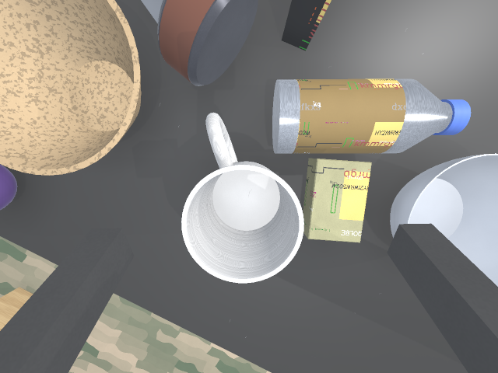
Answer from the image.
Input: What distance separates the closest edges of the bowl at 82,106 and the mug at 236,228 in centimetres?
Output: 5
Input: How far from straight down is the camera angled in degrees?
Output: 8
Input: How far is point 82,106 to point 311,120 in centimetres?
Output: 22
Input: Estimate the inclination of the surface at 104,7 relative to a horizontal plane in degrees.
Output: 65
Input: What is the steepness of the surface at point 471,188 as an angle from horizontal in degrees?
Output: 59
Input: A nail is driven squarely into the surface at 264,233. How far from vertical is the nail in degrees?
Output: 90
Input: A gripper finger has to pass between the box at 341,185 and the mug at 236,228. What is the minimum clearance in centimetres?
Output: 2
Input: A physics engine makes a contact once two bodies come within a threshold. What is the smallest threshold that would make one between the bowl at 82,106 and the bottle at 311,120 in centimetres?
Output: 10
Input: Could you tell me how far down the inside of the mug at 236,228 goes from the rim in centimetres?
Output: 9
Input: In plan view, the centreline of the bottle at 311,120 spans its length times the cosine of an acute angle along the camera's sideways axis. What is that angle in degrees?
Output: 0
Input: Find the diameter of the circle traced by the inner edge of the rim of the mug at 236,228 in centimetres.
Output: 7
